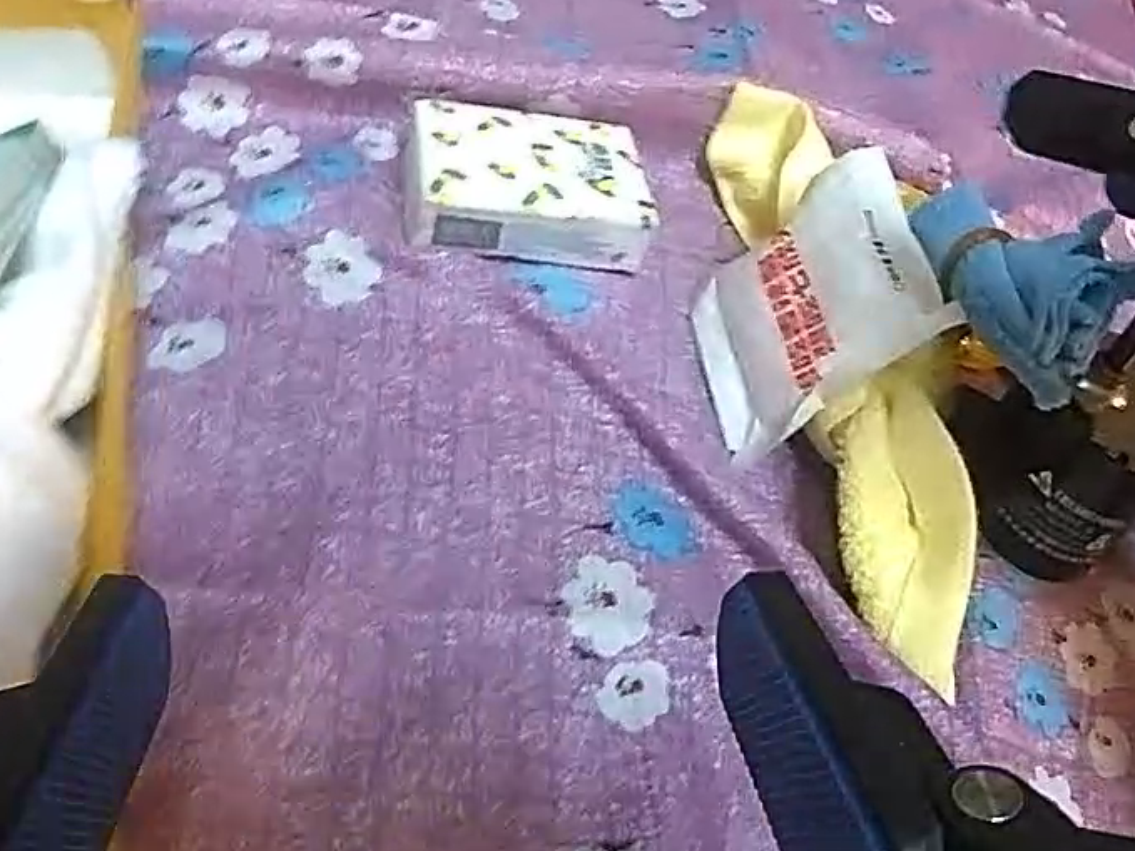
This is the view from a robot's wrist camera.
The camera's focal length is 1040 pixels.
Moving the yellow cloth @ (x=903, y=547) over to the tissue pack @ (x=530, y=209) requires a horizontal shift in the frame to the left.
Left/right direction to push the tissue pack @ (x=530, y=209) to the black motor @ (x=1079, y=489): right.
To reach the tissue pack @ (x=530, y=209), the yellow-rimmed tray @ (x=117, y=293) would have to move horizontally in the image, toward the right.
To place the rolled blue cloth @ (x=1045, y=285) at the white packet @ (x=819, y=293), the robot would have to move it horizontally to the left in the image.
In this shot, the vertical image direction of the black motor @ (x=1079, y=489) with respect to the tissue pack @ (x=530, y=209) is down.
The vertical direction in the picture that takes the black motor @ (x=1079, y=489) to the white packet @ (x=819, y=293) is up.
